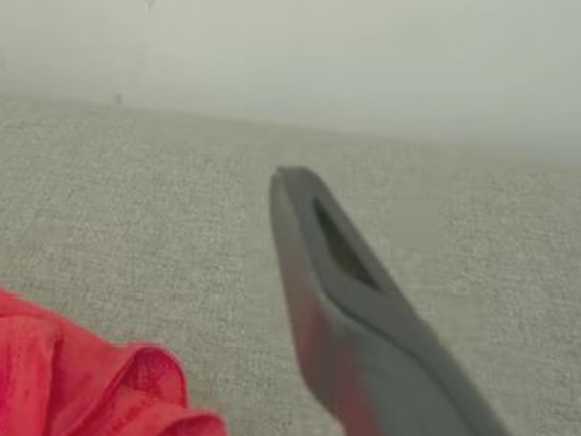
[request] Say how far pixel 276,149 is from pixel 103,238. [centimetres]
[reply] 10.5 centimetres
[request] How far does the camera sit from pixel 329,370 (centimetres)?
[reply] 9.1 centimetres
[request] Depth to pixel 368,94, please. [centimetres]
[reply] 52.4 centimetres
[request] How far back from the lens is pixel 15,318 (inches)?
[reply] 9.0 inches
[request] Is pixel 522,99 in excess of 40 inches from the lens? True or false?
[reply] False
